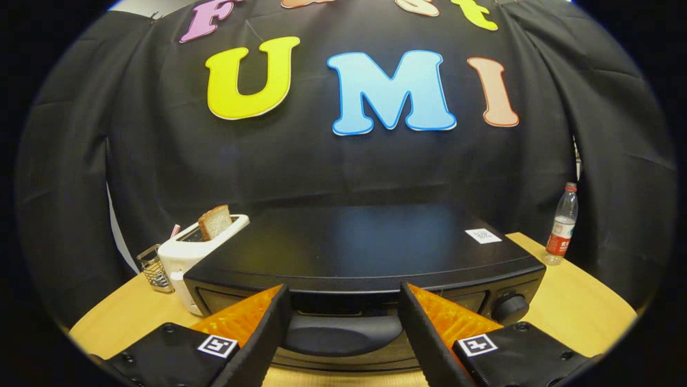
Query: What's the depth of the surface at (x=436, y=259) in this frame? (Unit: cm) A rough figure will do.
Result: 17 centimeters.
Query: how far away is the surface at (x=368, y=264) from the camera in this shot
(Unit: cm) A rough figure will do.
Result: 17 centimeters.
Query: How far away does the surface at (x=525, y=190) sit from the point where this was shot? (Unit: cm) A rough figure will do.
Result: 61 centimeters.
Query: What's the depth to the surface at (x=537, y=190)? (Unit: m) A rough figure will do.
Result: 0.58 meters.
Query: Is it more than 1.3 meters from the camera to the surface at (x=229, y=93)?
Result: No.
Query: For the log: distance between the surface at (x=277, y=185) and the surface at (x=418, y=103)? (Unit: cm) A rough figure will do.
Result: 48 centimeters.
